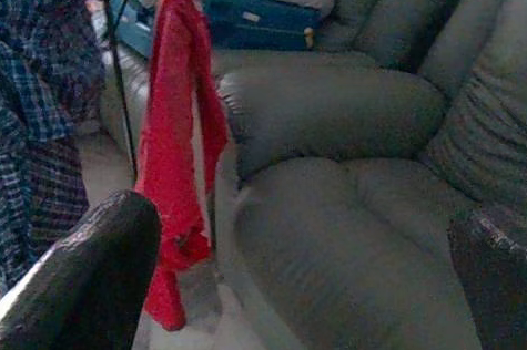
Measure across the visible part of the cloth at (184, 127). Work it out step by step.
True size ≈ 49.8 cm
Opposite edges: (160, 324), (199, 12)
Apparent size = √((199 − 160)² + (324 − 12)²) = 314 px
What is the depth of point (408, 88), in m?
0.999
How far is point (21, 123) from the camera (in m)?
0.484
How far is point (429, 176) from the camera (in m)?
0.940
